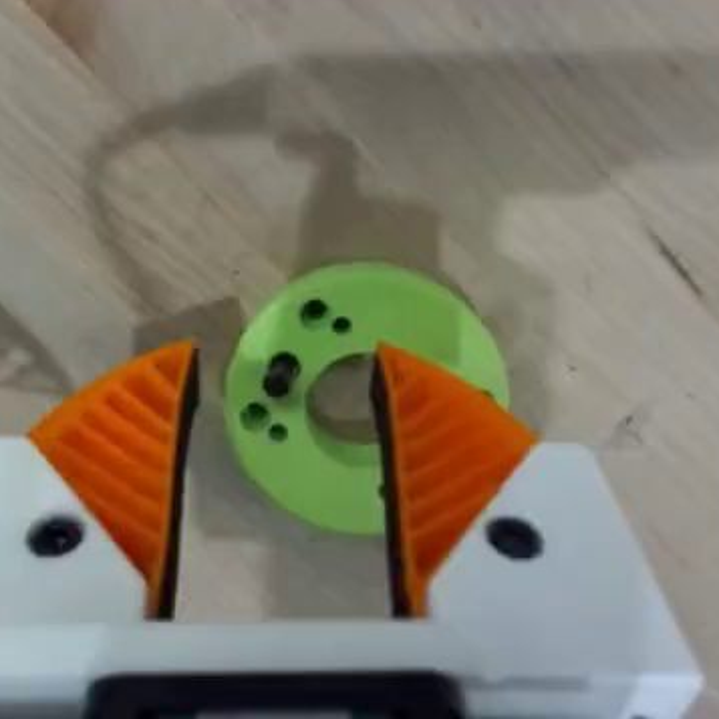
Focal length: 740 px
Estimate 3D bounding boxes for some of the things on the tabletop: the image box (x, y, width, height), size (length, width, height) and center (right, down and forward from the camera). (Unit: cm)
- green plastic disc: [226, 264, 282, 270], [8.3, 7.0, 2.9], [-0.4, 0.8, 23.0] cm

